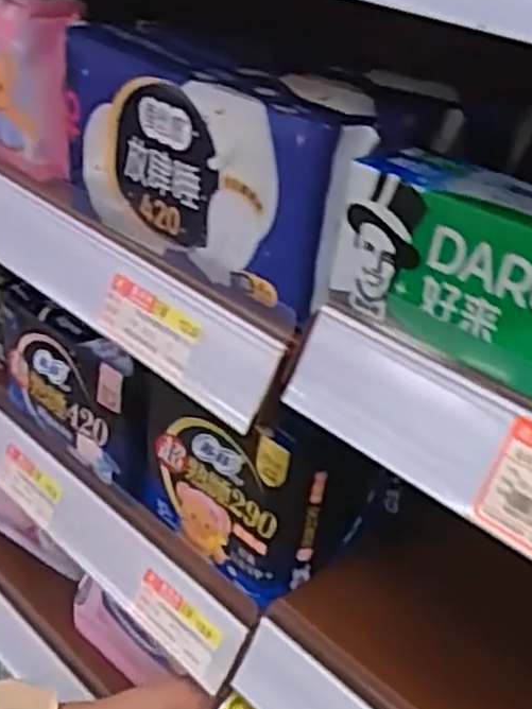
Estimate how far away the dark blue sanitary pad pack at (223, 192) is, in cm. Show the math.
Edge pixels: (67, 107), (337, 223)
Real size: about 14.1 cm
Size in the image = sqrt((337 - 67)^2 + (223 - 107)^2) = 294 px
Focal length: about 830 px
Depth = focal length * real size / size in the image = 830 * 14.1 / 294 = 39.8 cm
